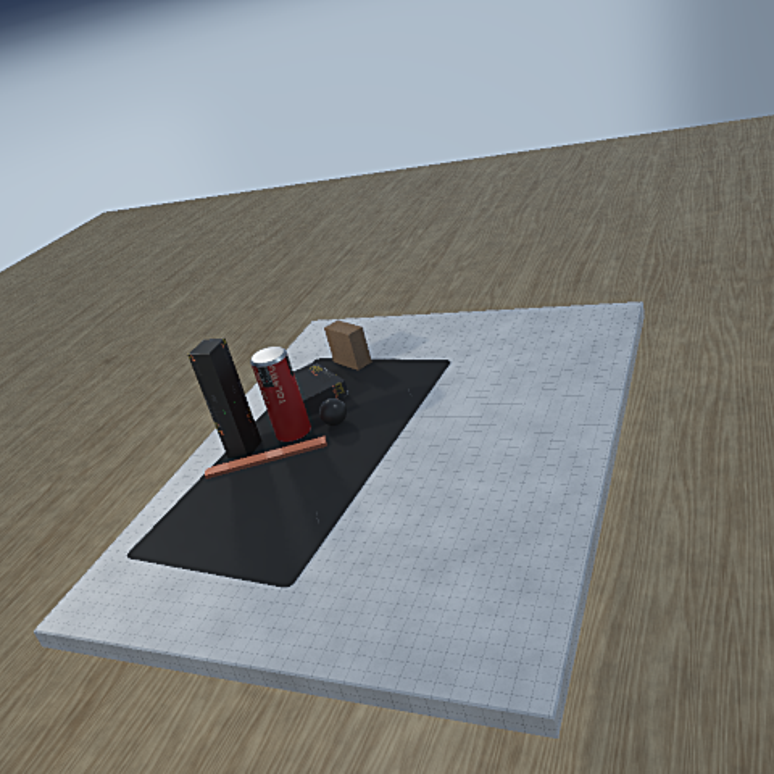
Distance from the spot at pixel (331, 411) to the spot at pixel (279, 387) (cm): 9
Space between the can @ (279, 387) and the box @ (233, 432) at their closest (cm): 2
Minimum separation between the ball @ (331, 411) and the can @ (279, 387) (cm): 2
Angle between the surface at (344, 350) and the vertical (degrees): 1
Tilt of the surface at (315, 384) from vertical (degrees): 89
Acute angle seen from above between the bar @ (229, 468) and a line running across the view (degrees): 8
